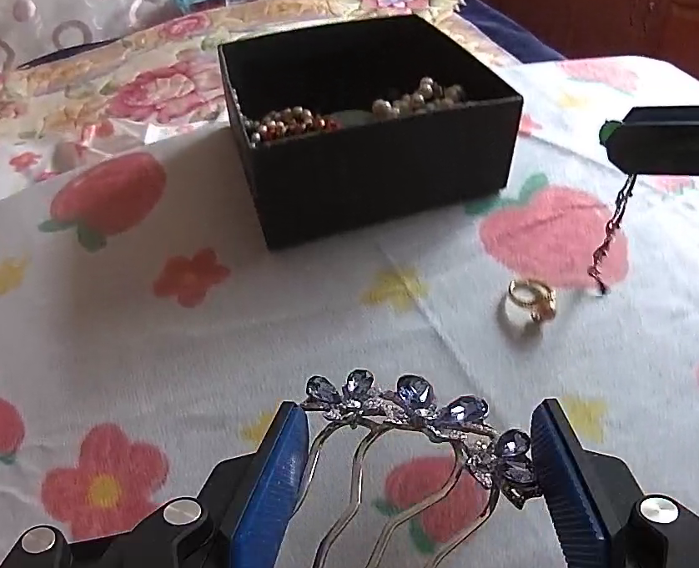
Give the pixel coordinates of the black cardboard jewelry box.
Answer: <373, 183>
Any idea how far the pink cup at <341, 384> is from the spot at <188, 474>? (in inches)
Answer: no pink cup in view
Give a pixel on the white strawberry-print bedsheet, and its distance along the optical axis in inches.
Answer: <256, 317>, 8.3 inches
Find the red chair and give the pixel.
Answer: red chair not visible
